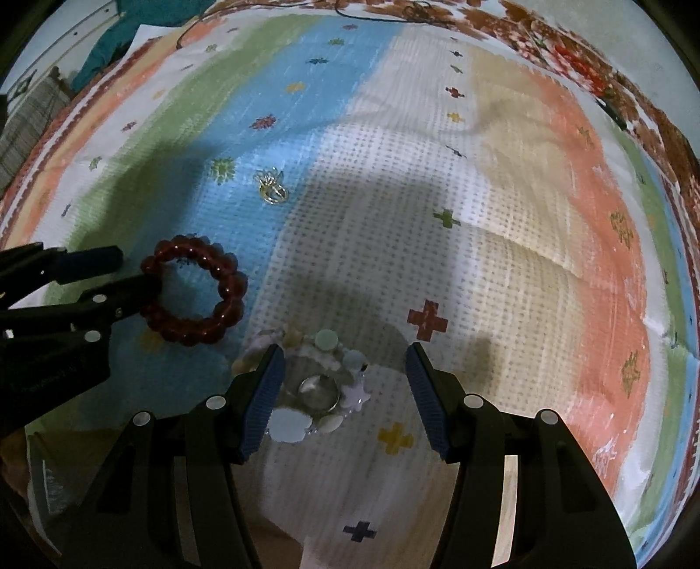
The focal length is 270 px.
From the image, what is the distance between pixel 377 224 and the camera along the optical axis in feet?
0.46

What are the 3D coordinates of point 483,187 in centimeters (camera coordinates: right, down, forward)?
(8.5, -6.2, 14.7)

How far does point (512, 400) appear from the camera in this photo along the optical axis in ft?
0.37

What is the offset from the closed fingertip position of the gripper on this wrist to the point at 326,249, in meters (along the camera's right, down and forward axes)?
(-0.013, -0.055, 0.007)

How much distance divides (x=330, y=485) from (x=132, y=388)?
0.12 metres

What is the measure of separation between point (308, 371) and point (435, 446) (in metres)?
0.07

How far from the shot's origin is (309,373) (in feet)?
0.39

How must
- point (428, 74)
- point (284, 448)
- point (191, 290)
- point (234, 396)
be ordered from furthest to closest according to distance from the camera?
point (428, 74)
point (191, 290)
point (284, 448)
point (234, 396)

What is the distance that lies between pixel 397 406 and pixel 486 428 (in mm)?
56

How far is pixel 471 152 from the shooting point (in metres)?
0.16

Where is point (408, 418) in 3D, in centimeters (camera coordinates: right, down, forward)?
(2.7, 6.1, 11.1)

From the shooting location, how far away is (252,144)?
16.1 cm

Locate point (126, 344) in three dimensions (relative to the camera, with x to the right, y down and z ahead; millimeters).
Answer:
(-136, 35, 120)

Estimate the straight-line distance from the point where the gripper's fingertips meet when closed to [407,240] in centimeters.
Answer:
6.8

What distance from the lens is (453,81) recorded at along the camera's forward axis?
0.660 ft

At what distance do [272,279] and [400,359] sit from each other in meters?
0.07

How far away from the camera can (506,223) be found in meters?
0.14

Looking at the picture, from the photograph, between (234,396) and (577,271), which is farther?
(577,271)

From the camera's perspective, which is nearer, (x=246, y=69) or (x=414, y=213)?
(x=414, y=213)

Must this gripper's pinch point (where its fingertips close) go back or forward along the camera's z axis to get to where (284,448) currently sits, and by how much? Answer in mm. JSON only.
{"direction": "back", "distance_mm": 23}

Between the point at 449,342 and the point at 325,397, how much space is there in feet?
0.21

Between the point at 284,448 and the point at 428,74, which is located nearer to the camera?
the point at 284,448

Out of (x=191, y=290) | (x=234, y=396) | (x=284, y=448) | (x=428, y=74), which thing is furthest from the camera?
(x=428, y=74)

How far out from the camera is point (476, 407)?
7.0cm

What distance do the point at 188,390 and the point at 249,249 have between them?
0.273 ft

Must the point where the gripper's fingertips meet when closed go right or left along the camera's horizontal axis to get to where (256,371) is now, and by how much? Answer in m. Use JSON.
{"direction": "left", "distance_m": 0.035}

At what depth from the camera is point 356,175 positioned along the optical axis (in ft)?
0.49
